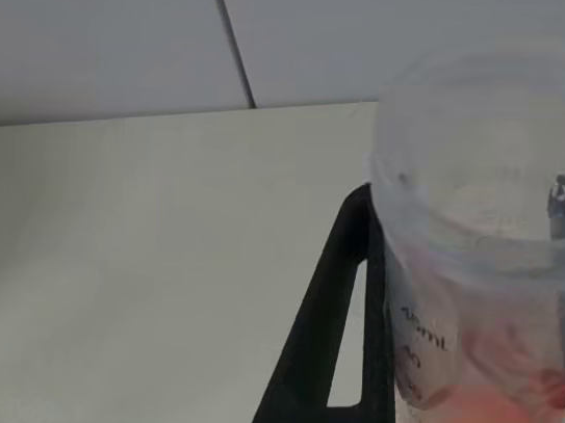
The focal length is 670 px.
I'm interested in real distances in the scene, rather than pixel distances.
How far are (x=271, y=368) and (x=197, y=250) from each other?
2.95 inches

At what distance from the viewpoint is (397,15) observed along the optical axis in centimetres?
32.6

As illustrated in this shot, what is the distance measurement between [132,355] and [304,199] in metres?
0.11

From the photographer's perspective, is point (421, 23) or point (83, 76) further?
point (83, 76)

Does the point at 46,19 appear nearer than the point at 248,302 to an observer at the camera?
No

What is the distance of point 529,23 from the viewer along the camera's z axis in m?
0.32

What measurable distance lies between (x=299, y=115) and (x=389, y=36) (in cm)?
7.0

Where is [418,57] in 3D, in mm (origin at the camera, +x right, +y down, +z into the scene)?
(71, -80, 344)

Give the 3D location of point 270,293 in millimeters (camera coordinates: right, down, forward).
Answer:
(-4, 37, 308)

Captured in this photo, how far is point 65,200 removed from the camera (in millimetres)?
370

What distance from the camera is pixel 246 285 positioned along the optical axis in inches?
12.34

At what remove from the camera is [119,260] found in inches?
13.28

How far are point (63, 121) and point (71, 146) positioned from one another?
0.02m

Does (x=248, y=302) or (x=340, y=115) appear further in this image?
(x=340, y=115)

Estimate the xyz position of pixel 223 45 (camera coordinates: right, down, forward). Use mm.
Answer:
(-28, -84, 354)

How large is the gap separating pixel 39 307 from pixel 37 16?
0.457ft

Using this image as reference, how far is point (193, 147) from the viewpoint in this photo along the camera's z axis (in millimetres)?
378

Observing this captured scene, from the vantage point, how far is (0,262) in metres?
0.35

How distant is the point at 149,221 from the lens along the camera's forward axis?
34.9 cm

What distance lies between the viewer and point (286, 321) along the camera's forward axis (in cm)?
29.6

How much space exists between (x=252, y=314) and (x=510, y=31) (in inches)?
7.37
